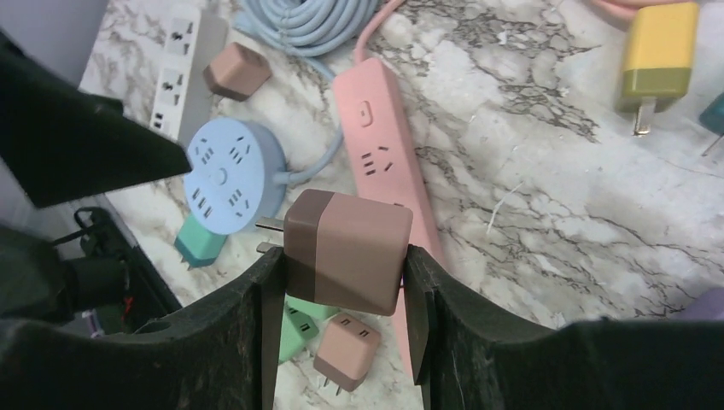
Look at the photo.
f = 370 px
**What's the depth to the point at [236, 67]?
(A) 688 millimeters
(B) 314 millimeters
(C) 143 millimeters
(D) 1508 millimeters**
B

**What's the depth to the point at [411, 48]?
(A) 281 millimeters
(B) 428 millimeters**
A

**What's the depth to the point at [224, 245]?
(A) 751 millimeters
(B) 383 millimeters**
B

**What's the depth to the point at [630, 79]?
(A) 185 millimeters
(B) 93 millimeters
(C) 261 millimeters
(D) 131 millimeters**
A

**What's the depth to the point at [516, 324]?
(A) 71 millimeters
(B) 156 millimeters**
A

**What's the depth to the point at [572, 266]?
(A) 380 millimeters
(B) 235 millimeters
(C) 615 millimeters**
B

